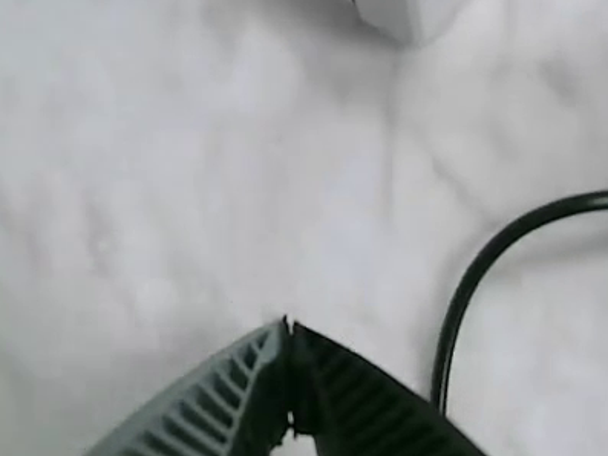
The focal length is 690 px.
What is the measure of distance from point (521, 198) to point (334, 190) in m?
0.038

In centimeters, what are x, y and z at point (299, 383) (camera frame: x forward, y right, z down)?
(11.8, -0.1, 2.6)

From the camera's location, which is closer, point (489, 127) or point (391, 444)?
point (391, 444)

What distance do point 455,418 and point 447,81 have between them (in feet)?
0.226

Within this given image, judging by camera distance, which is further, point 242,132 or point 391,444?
point 242,132

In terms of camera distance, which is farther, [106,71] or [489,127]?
[106,71]

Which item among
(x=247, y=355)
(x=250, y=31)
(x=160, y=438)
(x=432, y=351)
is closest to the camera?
(x=160, y=438)

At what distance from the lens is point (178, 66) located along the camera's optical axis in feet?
0.530

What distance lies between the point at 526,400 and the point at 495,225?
0.111 ft

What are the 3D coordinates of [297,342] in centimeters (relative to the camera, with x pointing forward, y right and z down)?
(12.2, -0.1, 2.0)

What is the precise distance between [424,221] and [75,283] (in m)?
0.077

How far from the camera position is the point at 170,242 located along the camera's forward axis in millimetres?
153

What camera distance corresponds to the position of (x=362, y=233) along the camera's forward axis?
14.5 centimetres

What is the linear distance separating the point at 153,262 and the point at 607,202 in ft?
0.307

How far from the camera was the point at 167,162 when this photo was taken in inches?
6.18

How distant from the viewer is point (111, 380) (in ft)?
0.490

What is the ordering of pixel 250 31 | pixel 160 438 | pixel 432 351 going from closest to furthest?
pixel 160 438 < pixel 432 351 < pixel 250 31

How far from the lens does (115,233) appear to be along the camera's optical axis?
6.14 inches

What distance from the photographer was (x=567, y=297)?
0.444ft

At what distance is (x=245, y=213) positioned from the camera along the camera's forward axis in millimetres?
151

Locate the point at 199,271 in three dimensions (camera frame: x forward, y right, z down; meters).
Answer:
(0.150, -0.022, 0.009)

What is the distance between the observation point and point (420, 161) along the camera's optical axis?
0.146 meters
